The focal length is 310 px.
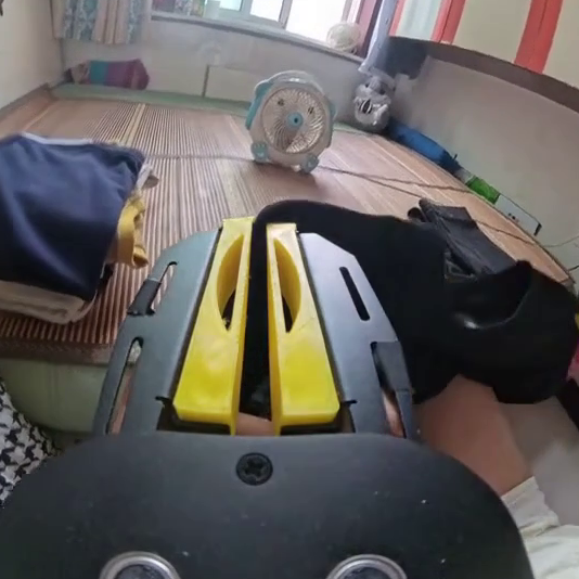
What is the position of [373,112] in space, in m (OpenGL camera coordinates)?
(0.663, 1.293, -1.985)

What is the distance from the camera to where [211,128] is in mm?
1277

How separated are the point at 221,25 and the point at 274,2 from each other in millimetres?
622

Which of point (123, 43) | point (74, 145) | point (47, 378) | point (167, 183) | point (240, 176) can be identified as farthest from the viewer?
point (123, 43)

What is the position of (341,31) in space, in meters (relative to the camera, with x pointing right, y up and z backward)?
(0.468, 1.992, -1.832)

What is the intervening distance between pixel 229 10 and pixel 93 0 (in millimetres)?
1002

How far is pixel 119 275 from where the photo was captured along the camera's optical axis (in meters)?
0.536

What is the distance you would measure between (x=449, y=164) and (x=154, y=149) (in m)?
1.858

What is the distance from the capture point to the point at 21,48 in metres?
0.744

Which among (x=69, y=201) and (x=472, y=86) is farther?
(x=472, y=86)

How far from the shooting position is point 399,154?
1787 mm

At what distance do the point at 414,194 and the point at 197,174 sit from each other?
945 mm

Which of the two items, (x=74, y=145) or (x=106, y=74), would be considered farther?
(x=106, y=74)

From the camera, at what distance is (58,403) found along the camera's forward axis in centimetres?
36.8

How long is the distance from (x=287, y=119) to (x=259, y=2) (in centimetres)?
165.3

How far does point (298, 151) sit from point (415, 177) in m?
0.775

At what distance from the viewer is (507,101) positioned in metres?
1.431

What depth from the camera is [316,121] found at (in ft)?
3.440

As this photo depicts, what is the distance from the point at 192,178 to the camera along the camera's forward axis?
85.8 cm

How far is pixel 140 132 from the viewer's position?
1.057 m

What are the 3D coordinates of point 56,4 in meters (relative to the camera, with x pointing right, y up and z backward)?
(-1.347, 1.606, -0.895)

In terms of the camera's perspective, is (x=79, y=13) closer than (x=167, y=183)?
No

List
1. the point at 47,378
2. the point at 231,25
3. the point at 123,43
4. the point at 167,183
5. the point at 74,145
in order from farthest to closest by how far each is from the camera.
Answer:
the point at 231,25, the point at 123,43, the point at 167,183, the point at 74,145, the point at 47,378
